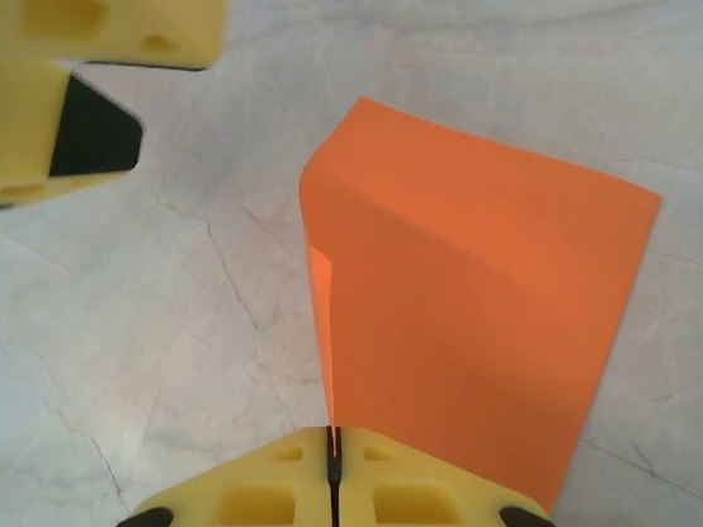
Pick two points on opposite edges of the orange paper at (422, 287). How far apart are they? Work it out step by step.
True size: about 9.6 cm
Opposite edges: (308, 248), (607, 351)
Size in pixels = sqrt((607 - 308)^2 + (351 - 248)^2) = 316 px
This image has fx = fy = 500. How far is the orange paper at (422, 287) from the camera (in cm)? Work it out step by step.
Depth = focal length * true size / size in pixels = 500 * 9.6 / 316 = 15.2 cm
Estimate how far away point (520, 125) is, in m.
0.165
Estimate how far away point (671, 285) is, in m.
0.124
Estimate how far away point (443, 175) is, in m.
0.164
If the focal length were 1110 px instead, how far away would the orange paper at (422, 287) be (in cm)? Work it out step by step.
Depth = focal length * true size / size in pixels = 1110 * 9.6 / 316 = 33.7 cm
